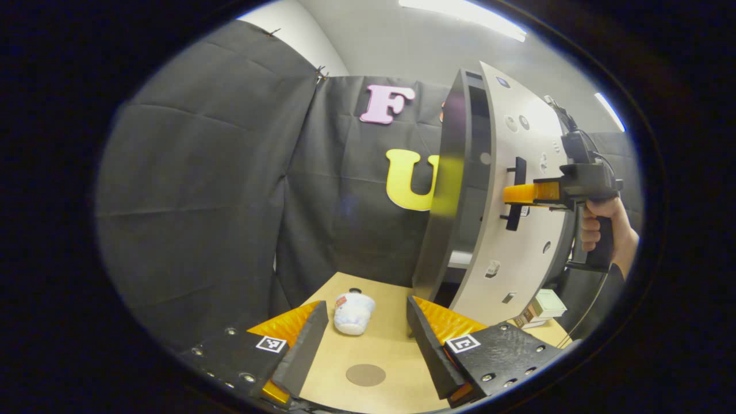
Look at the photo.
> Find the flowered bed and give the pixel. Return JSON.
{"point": null}
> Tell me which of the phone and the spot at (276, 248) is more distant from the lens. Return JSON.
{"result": null}
> Locate a cabinet with one point. Return JSON.
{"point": [454, 190]}
